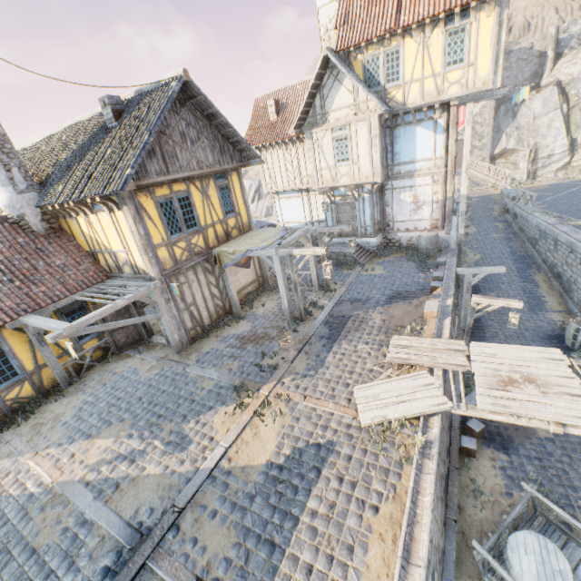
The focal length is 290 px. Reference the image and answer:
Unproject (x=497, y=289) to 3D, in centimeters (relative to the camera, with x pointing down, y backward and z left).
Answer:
(-8, -1636, -1168)

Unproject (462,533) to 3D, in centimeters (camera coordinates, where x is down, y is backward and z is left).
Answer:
(607, -726, -430)

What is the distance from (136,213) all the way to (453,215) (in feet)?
57.2

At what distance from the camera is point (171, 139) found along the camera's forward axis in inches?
381

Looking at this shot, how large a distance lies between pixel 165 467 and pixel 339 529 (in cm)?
405

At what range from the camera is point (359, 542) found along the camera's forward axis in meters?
4.78

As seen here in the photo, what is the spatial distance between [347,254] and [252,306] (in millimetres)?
6187

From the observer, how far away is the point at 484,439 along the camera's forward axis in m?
9.29

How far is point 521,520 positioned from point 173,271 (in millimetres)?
11799

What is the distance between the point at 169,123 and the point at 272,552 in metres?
11.6

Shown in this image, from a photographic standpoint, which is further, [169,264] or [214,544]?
[169,264]

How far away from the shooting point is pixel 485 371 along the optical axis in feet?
23.6

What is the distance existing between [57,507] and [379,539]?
664cm

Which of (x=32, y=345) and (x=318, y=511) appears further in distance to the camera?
(x=32, y=345)

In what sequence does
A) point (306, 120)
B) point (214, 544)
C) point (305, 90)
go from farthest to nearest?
point (305, 90), point (306, 120), point (214, 544)

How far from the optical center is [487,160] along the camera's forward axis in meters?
41.1

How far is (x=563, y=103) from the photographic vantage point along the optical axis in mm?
35812

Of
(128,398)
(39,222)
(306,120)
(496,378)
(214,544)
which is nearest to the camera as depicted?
(214,544)

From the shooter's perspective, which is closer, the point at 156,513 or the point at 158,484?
the point at 156,513

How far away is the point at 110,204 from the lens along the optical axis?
8906mm

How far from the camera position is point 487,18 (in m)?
11.1

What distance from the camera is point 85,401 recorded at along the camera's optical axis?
931 centimetres

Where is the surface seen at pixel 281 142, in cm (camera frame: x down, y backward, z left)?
(-902, -1766, 52)
